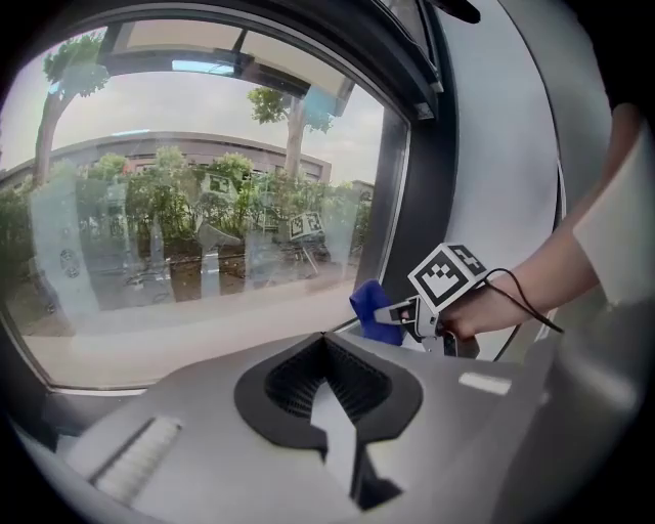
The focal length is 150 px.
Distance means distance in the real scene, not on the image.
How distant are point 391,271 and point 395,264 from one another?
0.080 feet

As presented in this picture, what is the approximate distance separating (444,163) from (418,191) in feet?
0.312

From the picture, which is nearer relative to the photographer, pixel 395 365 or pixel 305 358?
pixel 395 365

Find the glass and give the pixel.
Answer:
(194, 205)

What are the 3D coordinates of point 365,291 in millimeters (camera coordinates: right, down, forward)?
(79, 60, 293)

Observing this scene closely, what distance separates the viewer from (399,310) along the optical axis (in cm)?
22.5

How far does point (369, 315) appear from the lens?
0.289 meters

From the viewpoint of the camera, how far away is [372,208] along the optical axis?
37.4cm

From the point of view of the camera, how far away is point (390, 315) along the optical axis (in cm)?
24.1

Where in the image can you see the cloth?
(369, 304)

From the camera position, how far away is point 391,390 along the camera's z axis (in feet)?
0.151

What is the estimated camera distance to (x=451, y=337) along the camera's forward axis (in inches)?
6.68

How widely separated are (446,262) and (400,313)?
10.7 centimetres

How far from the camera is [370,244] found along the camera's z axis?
1.321ft

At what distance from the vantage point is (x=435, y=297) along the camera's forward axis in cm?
16.6

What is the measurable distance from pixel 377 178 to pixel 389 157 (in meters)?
0.068

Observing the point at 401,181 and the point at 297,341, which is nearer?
the point at 297,341

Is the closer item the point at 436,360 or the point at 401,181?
the point at 436,360

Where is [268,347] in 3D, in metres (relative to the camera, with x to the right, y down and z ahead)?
(-0.034, 0.052, 0.082)
